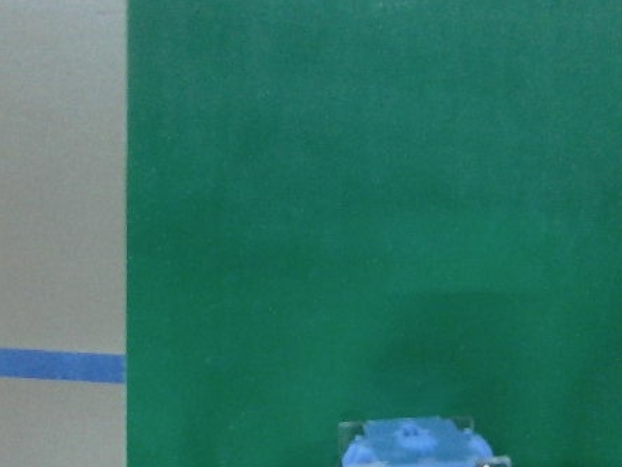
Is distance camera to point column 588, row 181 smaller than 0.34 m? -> yes
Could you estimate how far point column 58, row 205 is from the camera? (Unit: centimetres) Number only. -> 21.4
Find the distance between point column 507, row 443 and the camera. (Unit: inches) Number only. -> 5.8
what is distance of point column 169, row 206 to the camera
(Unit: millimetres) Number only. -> 142
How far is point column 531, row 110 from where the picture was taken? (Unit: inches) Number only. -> 5.6
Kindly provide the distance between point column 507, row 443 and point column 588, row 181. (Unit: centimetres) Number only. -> 6.2
